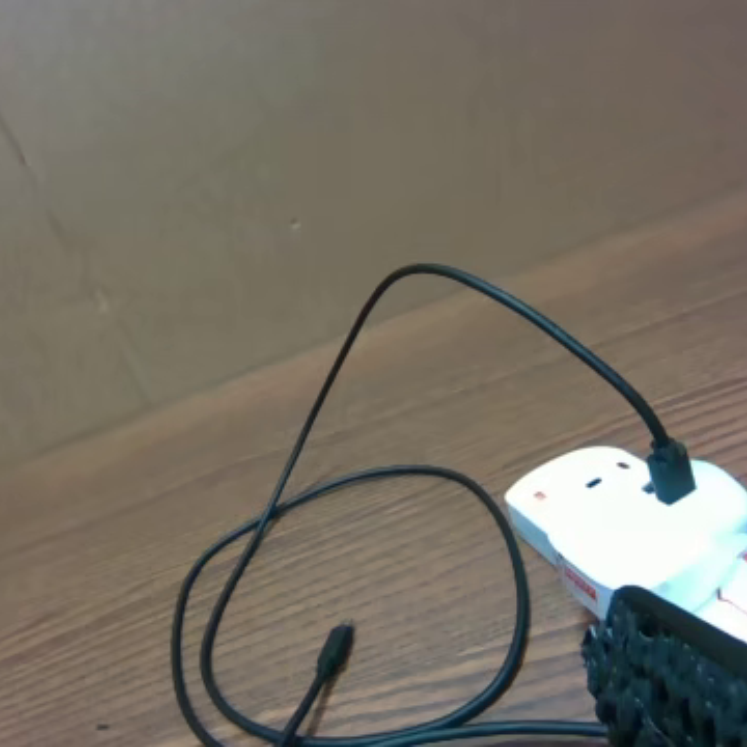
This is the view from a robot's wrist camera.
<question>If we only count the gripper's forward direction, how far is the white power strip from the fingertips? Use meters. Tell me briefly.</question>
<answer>About 0.126 meters.</answer>
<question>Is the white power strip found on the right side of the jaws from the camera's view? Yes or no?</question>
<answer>yes</answer>
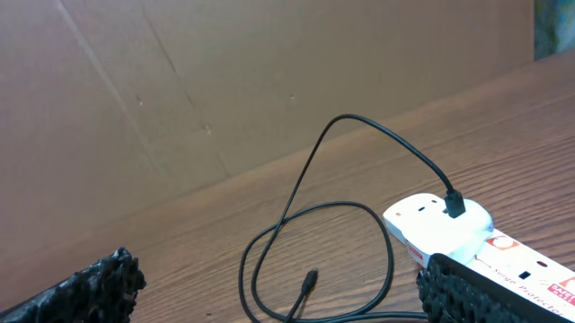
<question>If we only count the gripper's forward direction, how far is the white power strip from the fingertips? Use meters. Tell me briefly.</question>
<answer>About 0.127 meters.</answer>
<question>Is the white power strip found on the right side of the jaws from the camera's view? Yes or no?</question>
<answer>yes</answer>
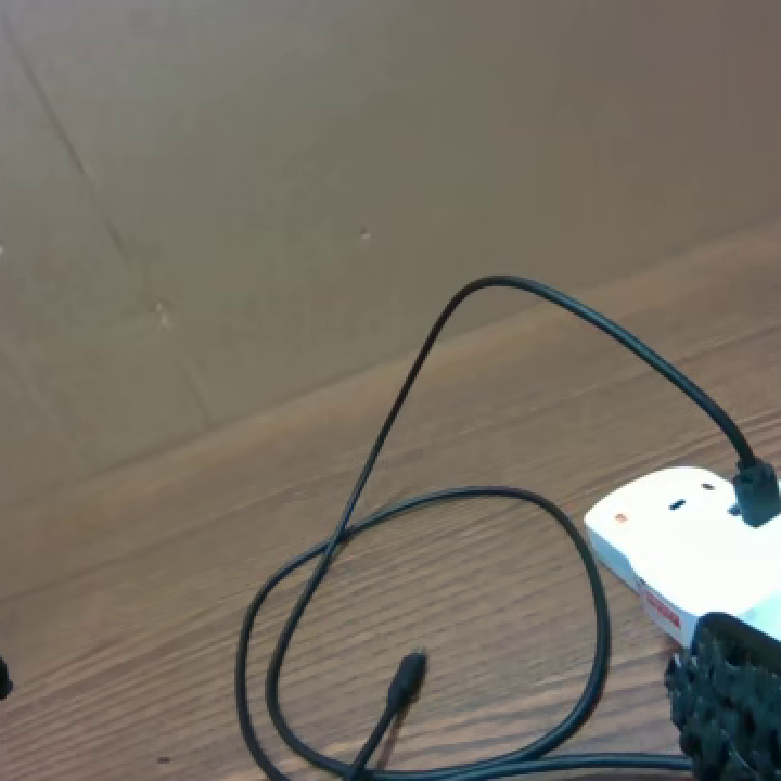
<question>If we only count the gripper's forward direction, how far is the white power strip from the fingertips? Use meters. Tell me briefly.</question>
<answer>About 0.114 meters.</answer>
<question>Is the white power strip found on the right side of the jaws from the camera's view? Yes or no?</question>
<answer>yes</answer>
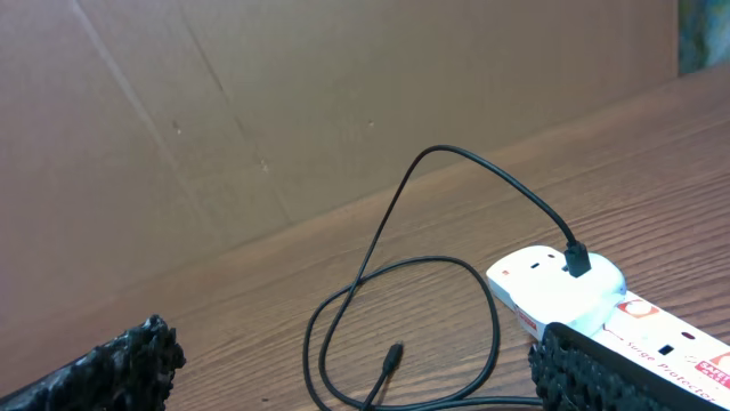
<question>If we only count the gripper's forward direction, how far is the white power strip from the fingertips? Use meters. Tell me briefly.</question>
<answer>About 0.095 meters.</answer>
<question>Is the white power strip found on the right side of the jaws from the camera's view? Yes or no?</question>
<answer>yes</answer>
